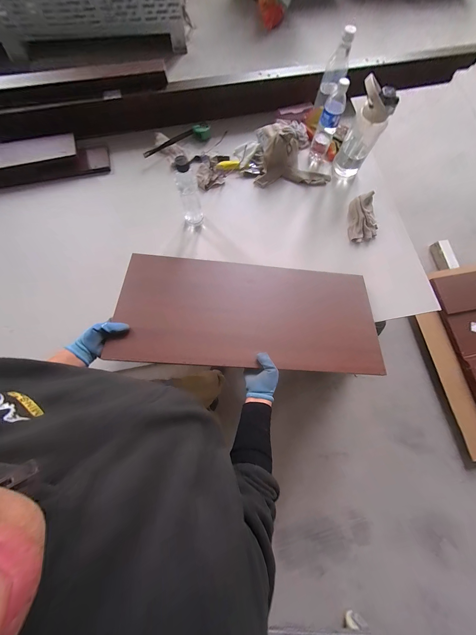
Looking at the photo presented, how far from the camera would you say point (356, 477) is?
125.2 centimetres

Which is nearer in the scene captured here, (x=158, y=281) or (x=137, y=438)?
(x=137, y=438)

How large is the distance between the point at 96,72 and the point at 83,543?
4.074ft

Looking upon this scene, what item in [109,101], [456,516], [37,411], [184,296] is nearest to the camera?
[37,411]

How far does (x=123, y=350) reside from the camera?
50.8cm

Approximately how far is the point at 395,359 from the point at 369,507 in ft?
3.065

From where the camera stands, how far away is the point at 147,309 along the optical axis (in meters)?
0.555

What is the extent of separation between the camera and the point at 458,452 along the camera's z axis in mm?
1347

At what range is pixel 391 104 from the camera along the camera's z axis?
653 mm

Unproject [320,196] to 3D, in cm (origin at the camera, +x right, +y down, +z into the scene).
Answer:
(33.3, -48.9, 82.3)

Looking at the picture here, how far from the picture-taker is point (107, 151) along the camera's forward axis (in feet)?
2.717

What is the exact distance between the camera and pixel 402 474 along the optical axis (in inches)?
47.21

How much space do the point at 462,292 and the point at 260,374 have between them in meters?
1.945

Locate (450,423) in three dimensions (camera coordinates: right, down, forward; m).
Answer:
(1.432, 0.711, 1.373)

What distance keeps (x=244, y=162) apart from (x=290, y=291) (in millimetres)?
576

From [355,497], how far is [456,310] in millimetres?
1481

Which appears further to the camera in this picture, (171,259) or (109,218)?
(109,218)

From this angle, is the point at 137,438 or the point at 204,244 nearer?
the point at 137,438

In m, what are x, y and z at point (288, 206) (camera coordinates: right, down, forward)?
(0.203, -0.445, 0.816)

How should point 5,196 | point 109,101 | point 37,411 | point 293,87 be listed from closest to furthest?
point 37,411, point 109,101, point 5,196, point 293,87

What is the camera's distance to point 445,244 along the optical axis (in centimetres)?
166.9

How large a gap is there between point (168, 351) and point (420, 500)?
5.475ft

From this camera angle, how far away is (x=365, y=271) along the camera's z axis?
0.740 metres
